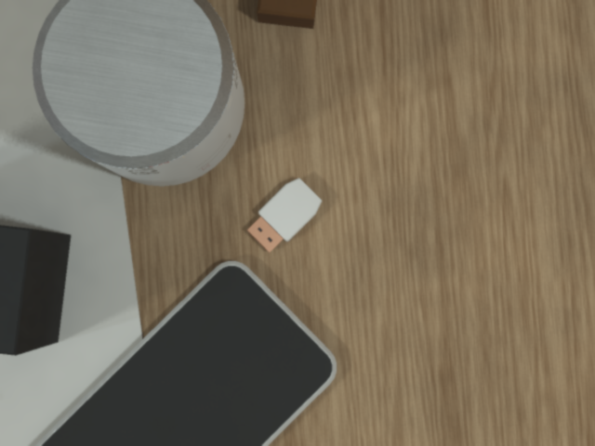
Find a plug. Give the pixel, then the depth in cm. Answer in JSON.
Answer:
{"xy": [284, 214], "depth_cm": 56.7}

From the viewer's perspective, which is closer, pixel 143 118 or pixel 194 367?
pixel 143 118

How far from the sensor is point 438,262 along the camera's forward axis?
0.575 m

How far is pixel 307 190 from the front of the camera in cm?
56.8

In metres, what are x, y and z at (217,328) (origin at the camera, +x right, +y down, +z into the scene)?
(-0.035, 0.047, 0.565)

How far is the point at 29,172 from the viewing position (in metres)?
0.576

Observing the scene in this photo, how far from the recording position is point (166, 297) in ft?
1.885

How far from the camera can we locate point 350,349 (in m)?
0.574

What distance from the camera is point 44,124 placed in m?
0.576

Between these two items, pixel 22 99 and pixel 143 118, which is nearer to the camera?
pixel 143 118

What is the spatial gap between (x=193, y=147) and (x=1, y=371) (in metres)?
0.168

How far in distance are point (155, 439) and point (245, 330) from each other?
0.204ft

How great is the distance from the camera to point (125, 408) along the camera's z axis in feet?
1.850

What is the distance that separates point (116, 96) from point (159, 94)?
1.6 cm

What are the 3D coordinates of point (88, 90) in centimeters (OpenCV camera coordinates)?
(-7.6, -4.8, 46.7)

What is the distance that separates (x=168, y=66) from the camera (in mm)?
467

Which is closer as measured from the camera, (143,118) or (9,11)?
(143,118)

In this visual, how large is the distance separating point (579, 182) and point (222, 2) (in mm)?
180
